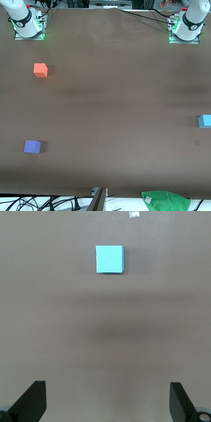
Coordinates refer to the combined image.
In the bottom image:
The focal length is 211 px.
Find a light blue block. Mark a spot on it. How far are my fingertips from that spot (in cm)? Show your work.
Where the fingertips would meet: pixel (108, 386), depth ≈ 16.4 cm
Light blue block: pixel (110, 260), depth ≈ 47.9 cm
Forward = object depth − fingertip depth = 47.9 − 16.4 = 31.5 cm
Right of the fingertips ≈ -1.6 cm
Down from the fingertips ≈ -16.8 cm
Distance = √(forward² + right² + down²) = √(31.5² + (-1.6)² + (-16.8)²) = 35.7 cm
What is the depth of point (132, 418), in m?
0.657
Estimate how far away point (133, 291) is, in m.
0.552
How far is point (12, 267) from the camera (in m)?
0.555
